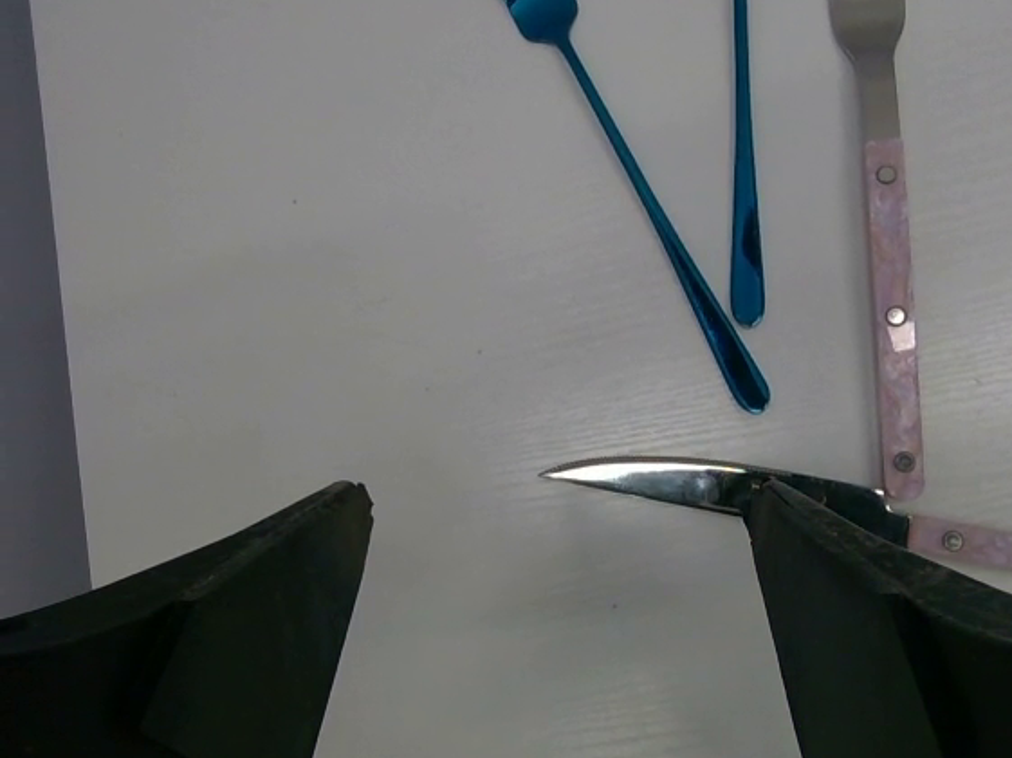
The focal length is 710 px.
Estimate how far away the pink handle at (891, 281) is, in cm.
22.9
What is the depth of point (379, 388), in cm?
26.2
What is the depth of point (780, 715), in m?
0.224
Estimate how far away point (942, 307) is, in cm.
22.5
